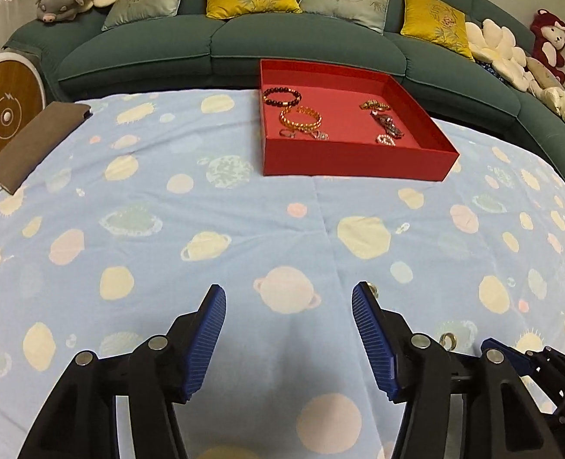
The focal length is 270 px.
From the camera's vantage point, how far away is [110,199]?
24.4 centimetres

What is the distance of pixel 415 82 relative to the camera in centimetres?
79.5

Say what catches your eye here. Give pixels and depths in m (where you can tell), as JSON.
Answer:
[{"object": "brown pouch", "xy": [37, 140]}, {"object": "gold bracelet", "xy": [301, 118]}, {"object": "dark bead bracelet", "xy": [282, 96]}, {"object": "green sofa", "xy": [297, 40], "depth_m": 0.734}, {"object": "red tray", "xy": [353, 159], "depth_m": 0.270}, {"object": "watch", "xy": [388, 125], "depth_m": 0.361}]

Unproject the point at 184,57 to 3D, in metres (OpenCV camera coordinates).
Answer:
(-0.337, -0.579, 0.731)

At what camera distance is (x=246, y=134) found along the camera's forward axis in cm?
32.3

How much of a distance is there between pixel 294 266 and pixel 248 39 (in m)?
0.84

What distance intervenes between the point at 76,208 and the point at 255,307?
0.23 meters

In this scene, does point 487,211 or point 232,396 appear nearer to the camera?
point 232,396

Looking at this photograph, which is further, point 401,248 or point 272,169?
point 272,169

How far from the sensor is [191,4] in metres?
0.89

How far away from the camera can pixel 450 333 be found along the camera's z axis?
0.626 ft

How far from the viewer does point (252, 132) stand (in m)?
0.33

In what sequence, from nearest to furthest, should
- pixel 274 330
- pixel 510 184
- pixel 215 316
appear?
1. pixel 215 316
2. pixel 274 330
3. pixel 510 184

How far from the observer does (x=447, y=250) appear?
0.24 m

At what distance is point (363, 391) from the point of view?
16.3 cm

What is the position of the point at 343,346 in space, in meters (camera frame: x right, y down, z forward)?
(0.045, 0.088, 0.184)

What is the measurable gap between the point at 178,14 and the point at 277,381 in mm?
1443

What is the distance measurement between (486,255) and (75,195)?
48.1 centimetres
